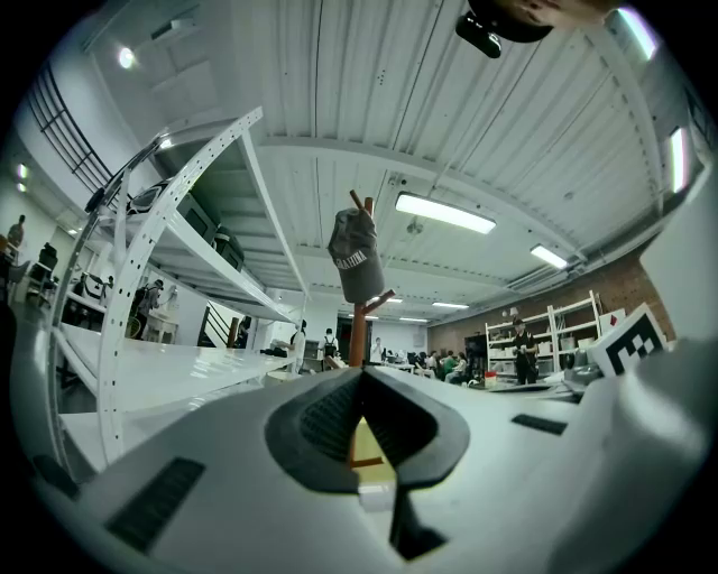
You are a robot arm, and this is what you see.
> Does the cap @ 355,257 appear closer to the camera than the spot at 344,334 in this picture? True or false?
true
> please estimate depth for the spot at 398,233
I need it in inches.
about 93.9 in
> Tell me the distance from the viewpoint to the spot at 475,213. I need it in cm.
about 141.4 cm
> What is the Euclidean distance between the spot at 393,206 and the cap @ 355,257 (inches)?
about 72.0 in
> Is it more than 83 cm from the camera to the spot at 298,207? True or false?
true
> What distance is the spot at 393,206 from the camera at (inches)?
about 75.5 in
